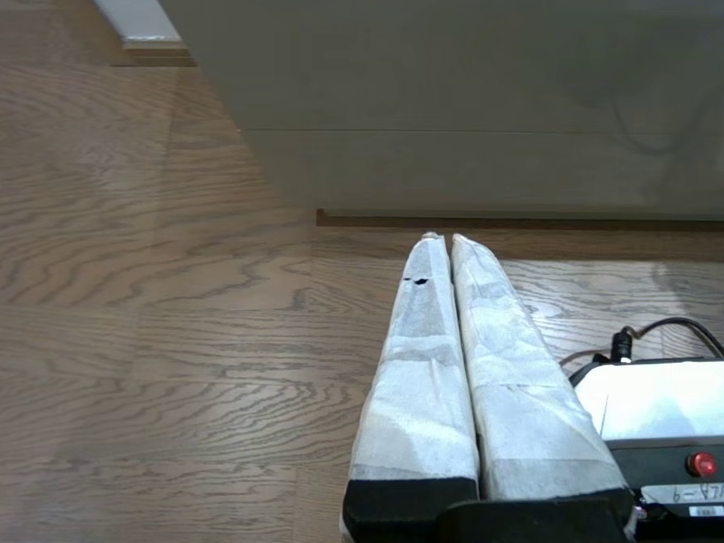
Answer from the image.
Prompt: Who's farther from the camera here, the spot at pixel (x=76, y=174) or the spot at pixel (x=461, y=26)?
Response: the spot at pixel (x=76, y=174)

Prompt: what's the real distance the spot at pixel (x=224, y=159) to the spot at pixel (x=461, y=26)
Response: 68.2 cm

Prompt: how far the spot at pixel (x=537, y=174) from the spot at pixel (x=687, y=434)
Response: 39.1 cm

Prompt: which one closer to camera, the spot at pixel (x=224, y=159) or the spot at pixel (x=537, y=174)?
Response: the spot at pixel (x=537, y=174)

Prompt: For the spot at pixel (x=687, y=434) and the spot at pixel (x=368, y=203), which is farther from the camera?
Response: the spot at pixel (x=368, y=203)

